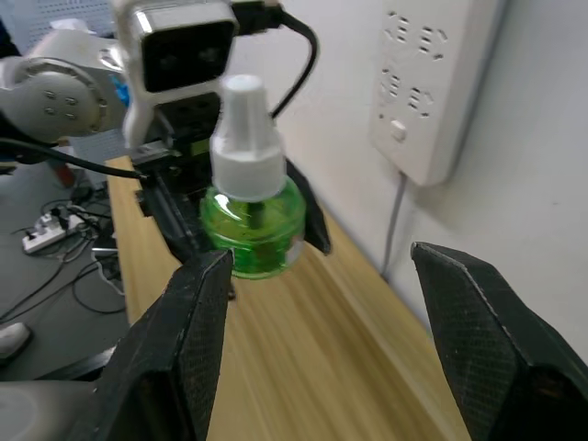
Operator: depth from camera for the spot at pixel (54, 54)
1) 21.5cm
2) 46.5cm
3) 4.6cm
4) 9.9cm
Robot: 1
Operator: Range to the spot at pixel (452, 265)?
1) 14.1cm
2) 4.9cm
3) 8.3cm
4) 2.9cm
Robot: 3
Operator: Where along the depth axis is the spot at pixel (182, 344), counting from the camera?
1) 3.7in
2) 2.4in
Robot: 2
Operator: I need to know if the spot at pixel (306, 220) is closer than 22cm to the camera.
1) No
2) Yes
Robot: 2
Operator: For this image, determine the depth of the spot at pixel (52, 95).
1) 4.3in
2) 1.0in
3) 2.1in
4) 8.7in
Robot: 4
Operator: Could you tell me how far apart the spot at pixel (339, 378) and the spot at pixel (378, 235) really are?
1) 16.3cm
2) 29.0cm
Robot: 1
